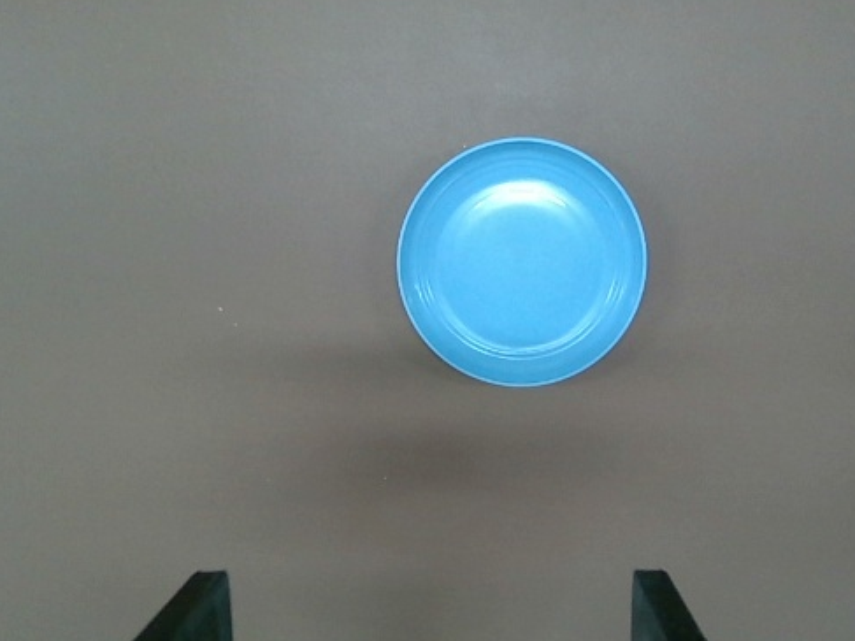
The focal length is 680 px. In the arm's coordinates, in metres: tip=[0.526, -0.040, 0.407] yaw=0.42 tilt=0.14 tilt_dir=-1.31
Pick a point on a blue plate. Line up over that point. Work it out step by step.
Blue plate: pixel (522, 262)
Spot straight below the gripper: (473, 296)
Offset right in the picture ≈ 0.040 m
Offset up in the picture ≈ 0.026 m
Picture right, in the arm's axes = (cos(yaw), sin(yaw)) = (cos(0.42), sin(0.42)) = (0.913, 0.408)
Picture up, in the arm's axes = (-sin(yaw), cos(yaw)) = (-0.408, 0.913)
Move = offset right * picture right + offset up * picture up = 0.040 * (0.913, 0.408) + 0.026 * (-0.408, 0.913) = (0.026, 0.040) m
New position = tip + move = (0.526, -0.040) + (0.026, 0.040) = (0.552, 0.000) m
Distance to move = sqrt(0.026^2 + 0.040^2) = 0.048 m
Lined up to begin with (within 0.02 m)? 0.048 >= 0.02, so no
